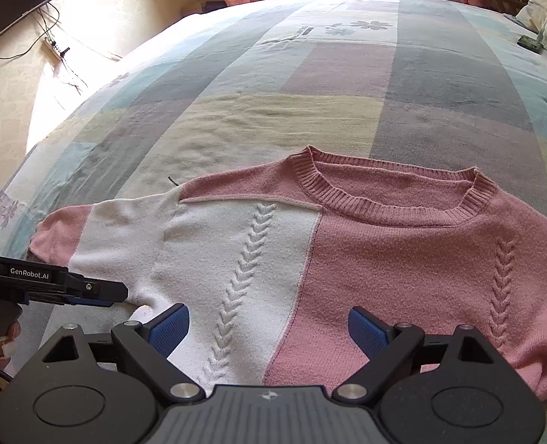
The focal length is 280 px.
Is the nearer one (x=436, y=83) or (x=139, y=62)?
(x=436, y=83)

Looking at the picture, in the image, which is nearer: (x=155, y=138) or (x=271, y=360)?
(x=271, y=360)

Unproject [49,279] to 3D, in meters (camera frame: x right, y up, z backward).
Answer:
(-0.178, -0.042, -0.172)

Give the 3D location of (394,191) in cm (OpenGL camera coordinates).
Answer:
(12.1, 3.2, -26.8)

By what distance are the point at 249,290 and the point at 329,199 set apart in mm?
120

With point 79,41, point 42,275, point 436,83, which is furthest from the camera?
point 79,41

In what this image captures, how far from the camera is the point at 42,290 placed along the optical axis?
0.17 m

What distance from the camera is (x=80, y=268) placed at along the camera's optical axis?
328mm

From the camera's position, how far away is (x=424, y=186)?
0.26 m

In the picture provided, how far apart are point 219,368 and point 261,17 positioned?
39.38 inches

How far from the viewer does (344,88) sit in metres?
0.40

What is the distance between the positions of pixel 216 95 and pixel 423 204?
398mm

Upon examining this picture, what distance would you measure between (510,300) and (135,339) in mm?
261

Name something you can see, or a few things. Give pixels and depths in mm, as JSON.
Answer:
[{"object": "patchwork bedspread", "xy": [297, 77], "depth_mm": 446}]

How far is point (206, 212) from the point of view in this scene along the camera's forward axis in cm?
32.3

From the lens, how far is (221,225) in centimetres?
30.7

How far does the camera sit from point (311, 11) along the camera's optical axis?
728 millimetres

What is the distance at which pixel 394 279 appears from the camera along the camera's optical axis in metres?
0.22
